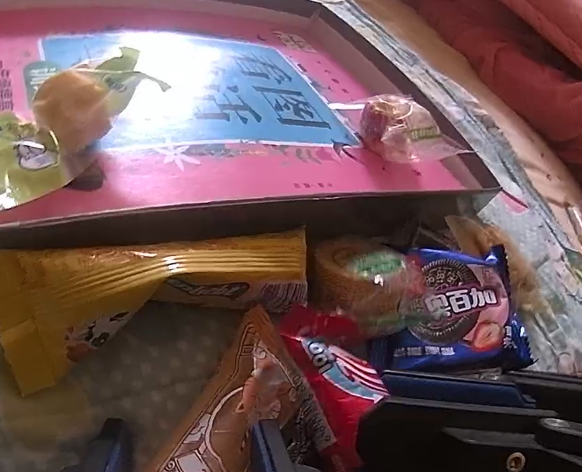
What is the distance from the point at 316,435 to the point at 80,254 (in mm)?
80

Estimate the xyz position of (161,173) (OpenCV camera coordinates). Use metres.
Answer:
(-0.051, -0.026, 0.166)

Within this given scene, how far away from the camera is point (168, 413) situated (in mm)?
111

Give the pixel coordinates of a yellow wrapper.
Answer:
[93, 292]

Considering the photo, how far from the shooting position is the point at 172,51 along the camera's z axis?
23.7 cm

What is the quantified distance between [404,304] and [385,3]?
67.2 cm

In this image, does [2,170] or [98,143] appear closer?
[2,170]

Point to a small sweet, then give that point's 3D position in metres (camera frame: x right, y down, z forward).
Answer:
(393,124), at (0.059, -0.063, 0.229)

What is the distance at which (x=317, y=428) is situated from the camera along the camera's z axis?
0.354 ft

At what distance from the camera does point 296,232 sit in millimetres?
153

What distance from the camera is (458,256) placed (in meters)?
0.176

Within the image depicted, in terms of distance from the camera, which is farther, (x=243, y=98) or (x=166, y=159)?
(x=243, y=98)

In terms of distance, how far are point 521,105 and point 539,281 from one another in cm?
49.4

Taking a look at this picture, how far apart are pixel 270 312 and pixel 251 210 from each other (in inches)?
1.36

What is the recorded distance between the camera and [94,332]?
0.327ft

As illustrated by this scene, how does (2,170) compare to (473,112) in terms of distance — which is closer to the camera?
(2,170)

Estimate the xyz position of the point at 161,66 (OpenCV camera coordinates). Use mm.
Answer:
(-67, -99, 221)

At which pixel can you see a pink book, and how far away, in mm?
[203,174], 175 mm

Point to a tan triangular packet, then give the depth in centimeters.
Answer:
(214, 457), 9.6 centimeters

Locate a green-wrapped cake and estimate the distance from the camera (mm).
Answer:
(38, 133), 125 mm

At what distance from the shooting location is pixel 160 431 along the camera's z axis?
0.106 m

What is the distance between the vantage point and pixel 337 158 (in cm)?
23.1
